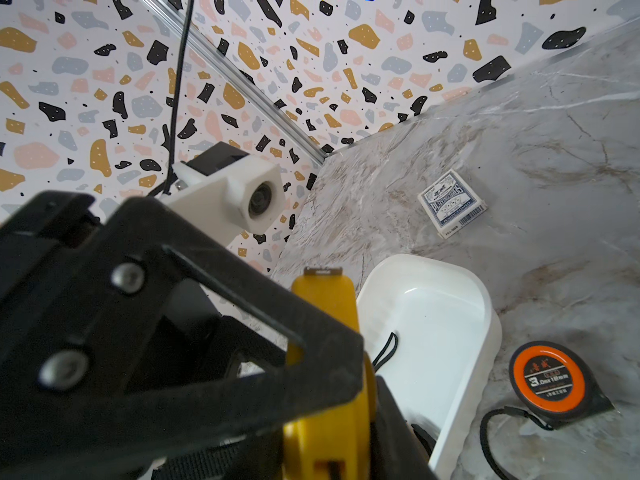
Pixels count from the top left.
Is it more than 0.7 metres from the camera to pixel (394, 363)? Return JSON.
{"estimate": false}

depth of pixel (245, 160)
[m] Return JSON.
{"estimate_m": 0.147}

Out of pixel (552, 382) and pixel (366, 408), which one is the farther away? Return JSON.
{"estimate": "pixel (552, 382)"}

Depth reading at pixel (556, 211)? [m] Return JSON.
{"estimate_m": 0.288}

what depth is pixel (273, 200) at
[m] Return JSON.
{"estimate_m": 0.163}

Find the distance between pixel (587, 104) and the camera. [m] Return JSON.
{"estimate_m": 0.317}

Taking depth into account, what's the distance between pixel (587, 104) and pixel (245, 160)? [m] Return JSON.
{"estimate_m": 0.422}

